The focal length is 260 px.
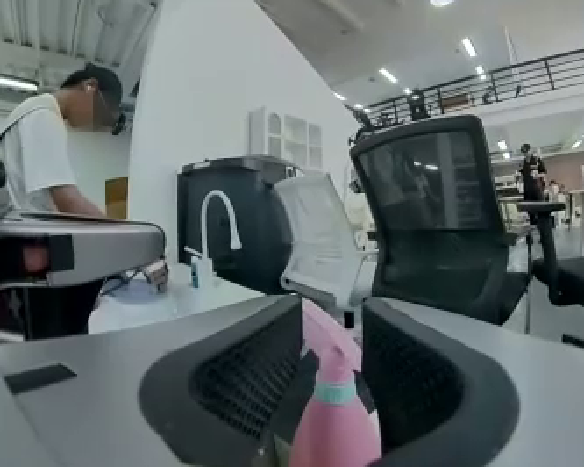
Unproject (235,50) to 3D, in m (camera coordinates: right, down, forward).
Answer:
(-0.687, -1.984, 2.492)

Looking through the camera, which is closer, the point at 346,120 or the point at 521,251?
the point at 521,251

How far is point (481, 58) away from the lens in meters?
3.811

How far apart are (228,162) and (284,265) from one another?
61.3 cm

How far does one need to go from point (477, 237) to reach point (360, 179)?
44.9 cm

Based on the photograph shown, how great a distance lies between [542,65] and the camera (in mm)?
2964

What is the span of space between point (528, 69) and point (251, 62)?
5.057 m

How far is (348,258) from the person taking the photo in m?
1.047

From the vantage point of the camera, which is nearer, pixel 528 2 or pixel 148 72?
pixel 148 72

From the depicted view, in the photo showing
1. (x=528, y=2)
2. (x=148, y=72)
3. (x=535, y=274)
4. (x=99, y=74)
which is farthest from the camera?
(x=528, y=2)

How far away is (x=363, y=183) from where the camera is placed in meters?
0.924

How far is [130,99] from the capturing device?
10.834 feet

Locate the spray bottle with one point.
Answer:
(334, 452)

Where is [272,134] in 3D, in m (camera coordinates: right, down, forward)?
(-0.229, -1.070, 2.769)

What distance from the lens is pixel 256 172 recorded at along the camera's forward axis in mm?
1328

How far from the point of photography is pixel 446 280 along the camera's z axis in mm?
747

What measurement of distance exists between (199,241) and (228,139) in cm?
147.5

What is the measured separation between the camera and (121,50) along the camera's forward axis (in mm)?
2397
